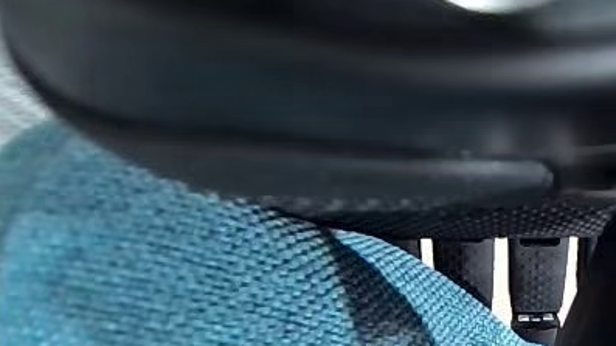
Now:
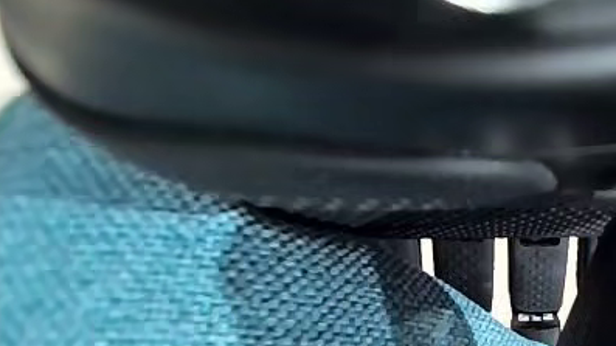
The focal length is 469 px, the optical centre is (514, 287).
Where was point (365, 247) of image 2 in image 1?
moved
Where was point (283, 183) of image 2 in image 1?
on the gripper
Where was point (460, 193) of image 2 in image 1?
on the gripper
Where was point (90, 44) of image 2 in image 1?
on the gripper
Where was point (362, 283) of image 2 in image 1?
moved
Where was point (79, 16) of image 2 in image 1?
on the gripper
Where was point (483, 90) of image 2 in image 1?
on the gripper
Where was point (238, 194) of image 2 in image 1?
on the gripper
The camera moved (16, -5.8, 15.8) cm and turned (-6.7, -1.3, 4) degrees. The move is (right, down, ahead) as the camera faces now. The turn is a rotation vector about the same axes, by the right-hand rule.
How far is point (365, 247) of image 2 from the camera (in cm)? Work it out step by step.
Match in image 1: it moved, so can't triangulate
Estimated depth ≈ 7.8 cm
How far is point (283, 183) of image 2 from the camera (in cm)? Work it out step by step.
Match in image 1: it moves with the camera, so can't triangulate
Estimated depth ≈ 6.3 cm
